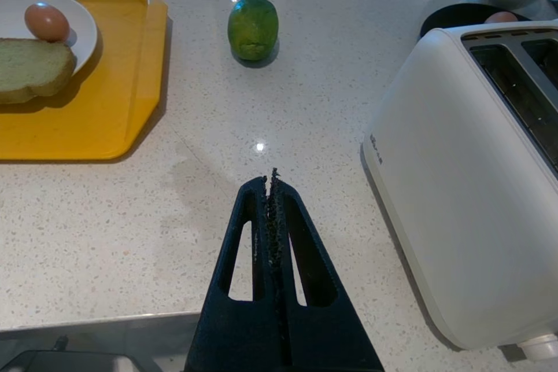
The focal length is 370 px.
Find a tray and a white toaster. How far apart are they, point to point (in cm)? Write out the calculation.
Tray: at (83, 123), depth ≈ 42.8 cm
White toaster: at (481, 142), depth ≈ 24.7 cm
Gap across the image ≈ 34.2 cm
Depth gap = 42.8 - 24.7 = 18.1 cm
Distance = √(gap across the image² + depth gap²) = √(34.2² + 18.1²) = 38.7 cm
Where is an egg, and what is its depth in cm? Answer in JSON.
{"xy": [47, 25], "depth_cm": 44.9}
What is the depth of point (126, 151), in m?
0.402
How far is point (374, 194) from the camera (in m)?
0.404
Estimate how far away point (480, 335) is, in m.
0.271
